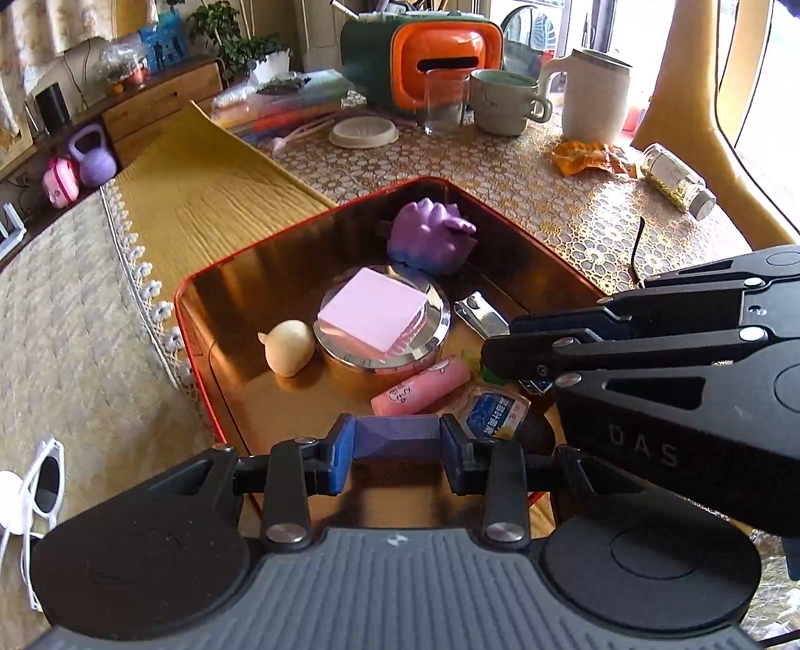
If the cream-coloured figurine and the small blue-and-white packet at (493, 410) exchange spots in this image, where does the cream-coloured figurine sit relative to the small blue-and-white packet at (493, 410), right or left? right
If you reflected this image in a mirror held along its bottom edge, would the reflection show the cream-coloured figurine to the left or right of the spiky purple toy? left
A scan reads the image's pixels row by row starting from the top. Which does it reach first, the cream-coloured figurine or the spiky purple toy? the spiky purple toy
